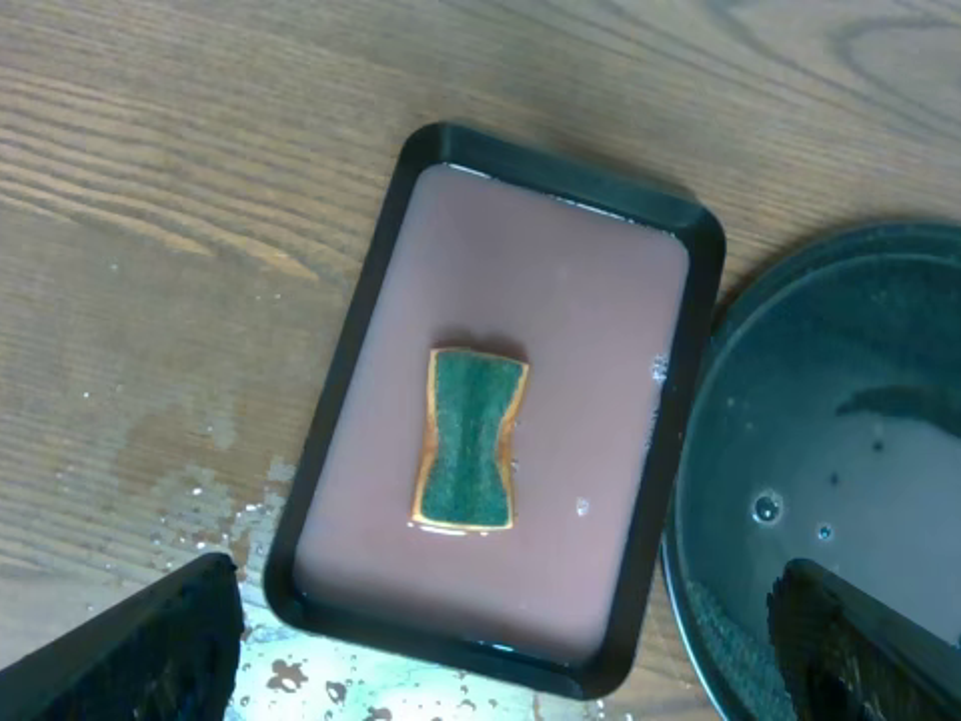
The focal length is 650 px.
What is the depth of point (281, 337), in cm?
36.0
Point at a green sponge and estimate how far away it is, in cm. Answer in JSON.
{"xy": [469, 441], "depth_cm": 34.1}
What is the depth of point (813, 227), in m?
0.41
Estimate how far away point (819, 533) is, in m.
0.38
